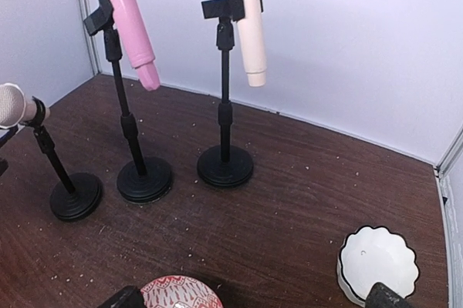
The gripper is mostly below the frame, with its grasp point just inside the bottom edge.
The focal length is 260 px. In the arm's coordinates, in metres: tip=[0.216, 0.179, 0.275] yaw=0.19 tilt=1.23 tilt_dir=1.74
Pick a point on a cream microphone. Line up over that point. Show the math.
Cream microphone: at (250, 27)
Where the gripper would land: below the image
Error right in the image ≈ -0.004 m
Error up in the image ≈ 0.288 m
Image right, in the arm's axes = (cos(yaw), sin(yaw)) = (cos(0.19), sin(0.19)) = (0.982, 0.189)
Image up, in the arm's axes = (-sin(yaw), cos(yaw)) = (-0.189, 0.982)
Move = error right * image right + error up * image up = -0.004 * (0.982, 0.189) + 0.288 * (-0.189, 0.982) = (-0.058, 0.282) m
New position = tip + move = (0.216, 0.179) + (-0.058, 0.282) = (0.158, 0.461) m
Length of the move = sqrt((-0.058)^2 + 0.282^2) = 0.288 m
Lined up already (within 0.02 m)? 0.288 >= 0.02, so no
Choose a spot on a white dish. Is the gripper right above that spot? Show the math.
White dish: at (375, 256)
Where the gripper would land: below the image
Error right in the image ≈ 0.216 m
Error up in the image ≈ 0.144 m
Image right, in the arm's axes = (cos(yaw), sin(yaw)) = (cos(0.19), sin(0.19)) = (0.982, 0.189)
Image up, in the arm's axes = (-sin(yaw), cos(yaw)) = (-0.189, 0.982)
Move = error right * image right + error up * image up = 0.216 * (0.982, 0.189) + 0.144 * (-0.189, 0.982) = (0.185, 0.182) m
New position = tip + move = (0.216, 0.179) + (0.185, 0.182) = (0.401, 0.361) m
Length of the move = sqrt(0.185^2 + 0.182^2) = 0.260 m
Lined up (within 0.02 m)? 0.260 >= 0.02, so no
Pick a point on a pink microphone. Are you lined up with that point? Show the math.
Pink microphone: at (128, 19)
Where the gripper would land: below the image
Error right in the image ≈ -0.143 m
Error up in the image ≈ 0.261 m
Image right, in the arm's axes = (cos(yaw), sin(yaw)) = (cos(0.19), sin(0.19)) = (0.982, 0.189)
Image up, in the arm's axes = (-sin(yaw), cos(yaw)) = (-0.189, 0.982)
Move = error right * image right + error up * image up = -0.143 * (0.982, 0.189) + 0.261 * (-0.189, 0.982) = (-0.190, 0.229) m
New position = tip + move = (0.216, 0.179) + (-0.190, 0.229) = (0.026, 0.408) m
Length of the move = sqrt((-0.190)^2 + 0.229^2) = 0.298 m
Lined up (within 0.02 m)? 0.298 >= 0.02, so no
